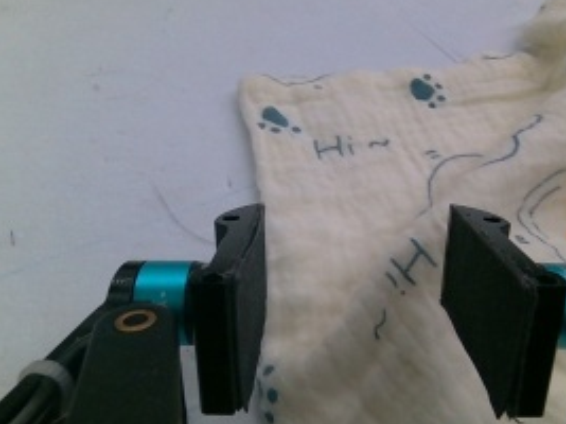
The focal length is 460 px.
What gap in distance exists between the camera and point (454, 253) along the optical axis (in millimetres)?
96

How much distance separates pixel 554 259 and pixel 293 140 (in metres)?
0.09

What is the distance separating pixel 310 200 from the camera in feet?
0.48

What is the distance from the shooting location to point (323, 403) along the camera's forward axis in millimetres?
91

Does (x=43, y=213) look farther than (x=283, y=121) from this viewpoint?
No

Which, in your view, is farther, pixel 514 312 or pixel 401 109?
pixel 401 109

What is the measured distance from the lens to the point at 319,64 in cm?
20.2

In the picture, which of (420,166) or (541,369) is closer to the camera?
(541,369)

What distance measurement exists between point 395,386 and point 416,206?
0.227ft

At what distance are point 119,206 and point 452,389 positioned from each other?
0.359 feet

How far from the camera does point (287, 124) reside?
0.17 m

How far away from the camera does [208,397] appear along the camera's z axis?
75 mm

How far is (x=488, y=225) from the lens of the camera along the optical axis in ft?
0.29

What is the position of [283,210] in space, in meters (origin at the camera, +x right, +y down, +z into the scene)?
(0.000, 0.000, 0.139)

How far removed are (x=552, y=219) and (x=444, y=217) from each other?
49 millimetres

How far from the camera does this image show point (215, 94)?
18.4 cm

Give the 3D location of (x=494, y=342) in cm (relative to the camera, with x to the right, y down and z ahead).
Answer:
(3.7, 2.3, 7.7)
